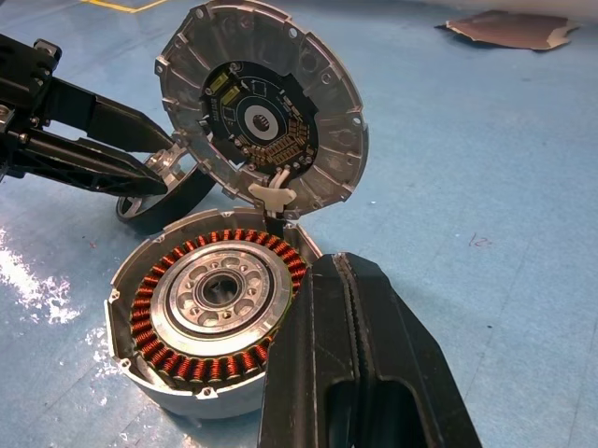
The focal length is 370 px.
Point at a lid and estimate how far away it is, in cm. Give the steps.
Location: (263, 103)
Opposite edges: (181, 25), (350, 194)
Size in pixels = √((350 - 181)² + (194 - 25)²) = 239 px
Physical size ≈ 9.1 cm
Depth = focal length × physical size / size in pixels = 370 × 9.1 / 239 = 14.1 cm
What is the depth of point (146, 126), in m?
0.240
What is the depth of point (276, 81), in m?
0.140
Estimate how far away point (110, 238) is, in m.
0.240
